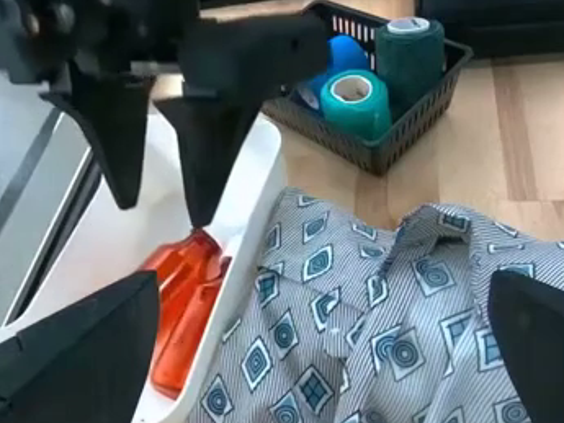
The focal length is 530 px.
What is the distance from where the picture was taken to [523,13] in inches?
15.37

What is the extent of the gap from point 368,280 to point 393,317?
25mm

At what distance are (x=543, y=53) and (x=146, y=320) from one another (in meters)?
0.420

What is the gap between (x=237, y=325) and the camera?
0.261m

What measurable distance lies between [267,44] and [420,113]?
0.196 m

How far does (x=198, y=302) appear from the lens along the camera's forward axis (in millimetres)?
318

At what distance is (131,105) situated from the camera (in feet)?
0.985

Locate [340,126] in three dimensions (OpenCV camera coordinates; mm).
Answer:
(41, -60, 370)

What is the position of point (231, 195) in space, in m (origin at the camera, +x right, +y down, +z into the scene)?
(-0.037, -0.012, 0.383)

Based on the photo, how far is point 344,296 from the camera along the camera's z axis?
0.820ft

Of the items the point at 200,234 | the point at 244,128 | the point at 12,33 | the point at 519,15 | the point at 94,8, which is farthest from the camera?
the point at 519,15

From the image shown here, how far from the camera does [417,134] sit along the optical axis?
1.270ft

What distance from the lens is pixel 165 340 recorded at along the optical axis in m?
0.310

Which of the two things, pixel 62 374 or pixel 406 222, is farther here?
pixel 406 222

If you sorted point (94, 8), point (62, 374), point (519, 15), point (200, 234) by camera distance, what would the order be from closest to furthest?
point (62, 374)
point (94, 8)
point (200, 234)
point (519, 15)

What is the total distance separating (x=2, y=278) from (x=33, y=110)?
808mm

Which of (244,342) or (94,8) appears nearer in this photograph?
(94,8)

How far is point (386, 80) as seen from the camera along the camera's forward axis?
37.8 cm

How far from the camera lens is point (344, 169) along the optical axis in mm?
400

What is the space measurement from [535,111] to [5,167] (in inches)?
78.01

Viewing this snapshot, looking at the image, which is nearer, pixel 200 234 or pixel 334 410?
pixel 334 410

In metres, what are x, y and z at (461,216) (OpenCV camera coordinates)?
(0.084, 0.002, 0.247)

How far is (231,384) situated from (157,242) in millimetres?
176
